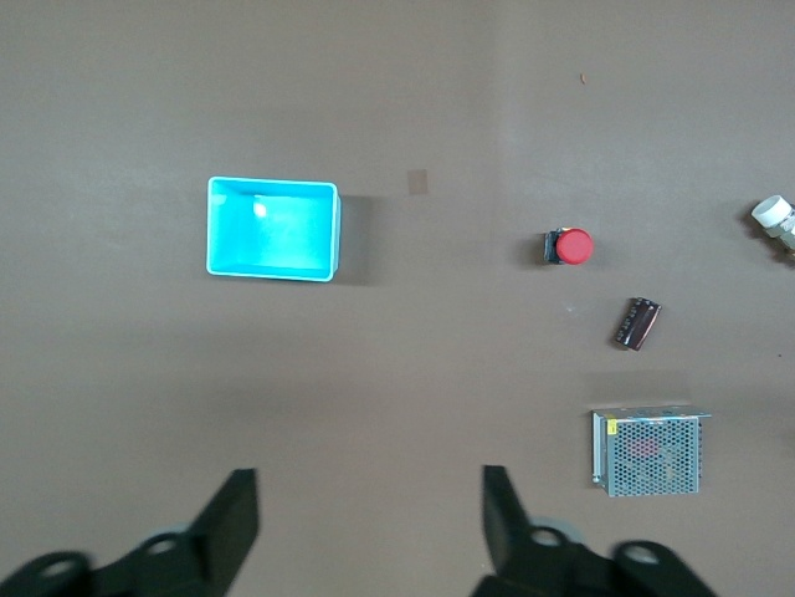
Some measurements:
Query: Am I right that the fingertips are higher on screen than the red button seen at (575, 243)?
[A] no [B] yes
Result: A
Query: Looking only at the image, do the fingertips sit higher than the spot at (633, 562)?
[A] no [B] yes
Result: B
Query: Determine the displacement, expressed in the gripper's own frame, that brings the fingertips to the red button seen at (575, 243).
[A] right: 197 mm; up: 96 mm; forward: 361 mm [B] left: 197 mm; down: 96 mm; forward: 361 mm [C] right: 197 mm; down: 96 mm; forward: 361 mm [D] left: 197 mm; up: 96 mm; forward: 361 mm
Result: A
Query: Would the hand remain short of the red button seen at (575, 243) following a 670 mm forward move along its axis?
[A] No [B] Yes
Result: A
